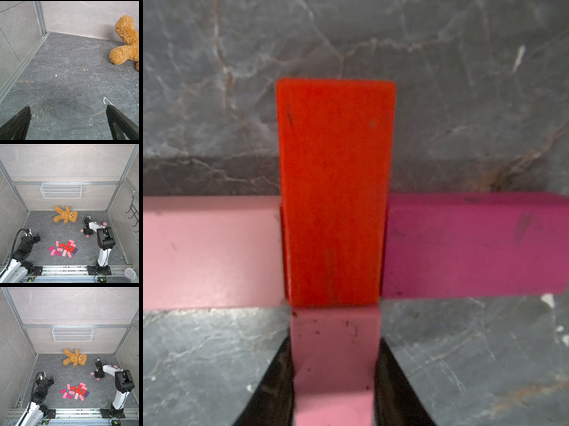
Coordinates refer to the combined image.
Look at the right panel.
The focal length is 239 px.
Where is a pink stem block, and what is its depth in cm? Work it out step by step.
Position in the image: (336, 369)
Edge pixels: (294, 366), (375, 366)
Apparent size = 375 - 294 = 81 px
Real size ≈ 2.7 cm
Depth = focal length × real size / apparent size = 239 × 2.7 / 81 = 8.0 cm
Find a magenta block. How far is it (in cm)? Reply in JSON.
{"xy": [481, 244], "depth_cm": 7.0}
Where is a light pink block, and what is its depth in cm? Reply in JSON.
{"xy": [168, 254], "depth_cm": 6.5}
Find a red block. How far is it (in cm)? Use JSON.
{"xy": [336, 192], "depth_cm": 6.1}
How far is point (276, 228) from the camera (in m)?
0.06
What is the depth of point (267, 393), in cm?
6.6
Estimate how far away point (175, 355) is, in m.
0.09
